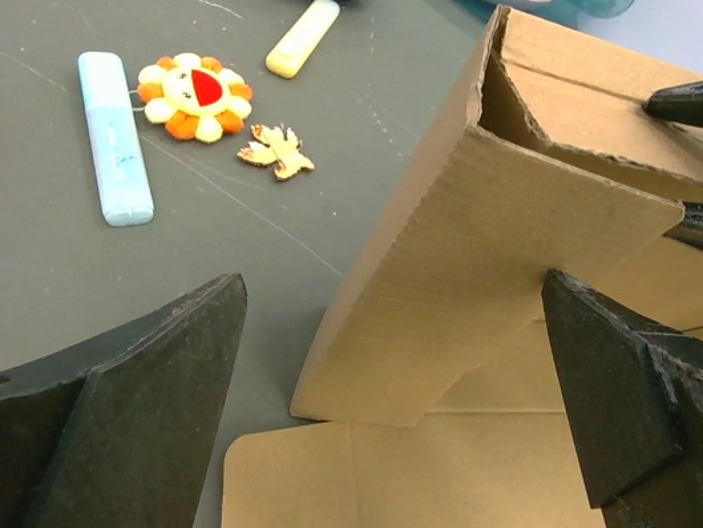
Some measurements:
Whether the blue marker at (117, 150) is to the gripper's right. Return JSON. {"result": false}
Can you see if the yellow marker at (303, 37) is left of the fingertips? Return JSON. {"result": true}
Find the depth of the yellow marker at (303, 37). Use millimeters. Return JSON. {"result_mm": 402}
